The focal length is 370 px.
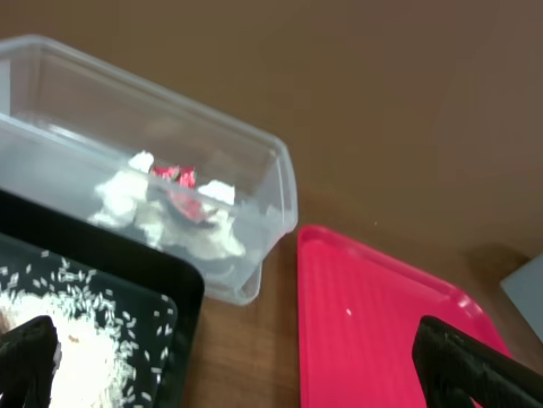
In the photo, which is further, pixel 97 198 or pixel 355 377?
pixel 355 377

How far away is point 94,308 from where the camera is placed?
0.917 feet

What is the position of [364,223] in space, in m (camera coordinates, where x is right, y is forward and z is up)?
(0.155, 0.634, -0.033)

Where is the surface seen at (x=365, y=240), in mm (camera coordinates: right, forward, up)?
(146, 590, -58)

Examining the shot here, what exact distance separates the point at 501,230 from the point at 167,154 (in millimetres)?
619

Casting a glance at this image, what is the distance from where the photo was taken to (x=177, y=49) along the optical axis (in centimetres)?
52.8

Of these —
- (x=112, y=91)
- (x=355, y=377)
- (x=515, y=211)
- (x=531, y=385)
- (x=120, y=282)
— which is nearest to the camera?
(x=531, y=385)

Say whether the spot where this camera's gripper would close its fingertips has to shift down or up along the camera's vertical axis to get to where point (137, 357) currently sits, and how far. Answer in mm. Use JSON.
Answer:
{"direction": "down", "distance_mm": 81}

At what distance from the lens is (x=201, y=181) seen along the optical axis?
0.49 meters

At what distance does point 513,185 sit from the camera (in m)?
0.66

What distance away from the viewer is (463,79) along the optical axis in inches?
22.02

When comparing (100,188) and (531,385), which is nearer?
(531,385)

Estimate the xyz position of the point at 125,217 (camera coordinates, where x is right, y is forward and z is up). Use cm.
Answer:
(-12.9, 31.2, -1.1)

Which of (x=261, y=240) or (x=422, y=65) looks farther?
(x=422, y=65)

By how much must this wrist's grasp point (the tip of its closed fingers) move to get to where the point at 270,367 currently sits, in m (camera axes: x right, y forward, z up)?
(0.008, 0.226, -0.109)

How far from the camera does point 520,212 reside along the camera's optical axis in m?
0.69

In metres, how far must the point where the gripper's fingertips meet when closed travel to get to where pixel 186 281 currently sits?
0.23

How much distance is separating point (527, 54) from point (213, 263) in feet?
1.73

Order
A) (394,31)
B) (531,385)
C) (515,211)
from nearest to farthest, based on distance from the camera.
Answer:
(531,385) < (394,31) < (515,211)

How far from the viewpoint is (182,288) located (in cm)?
31.6

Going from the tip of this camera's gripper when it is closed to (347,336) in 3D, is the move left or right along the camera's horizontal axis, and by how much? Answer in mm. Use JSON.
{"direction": "right", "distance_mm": 89}

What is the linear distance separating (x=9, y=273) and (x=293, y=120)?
0.44m

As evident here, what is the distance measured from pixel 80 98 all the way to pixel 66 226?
20.3 cm

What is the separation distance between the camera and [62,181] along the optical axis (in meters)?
0.29

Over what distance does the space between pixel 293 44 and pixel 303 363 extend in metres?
0.42

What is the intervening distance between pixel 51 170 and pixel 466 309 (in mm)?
560

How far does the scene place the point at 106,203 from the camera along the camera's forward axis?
0.994ft
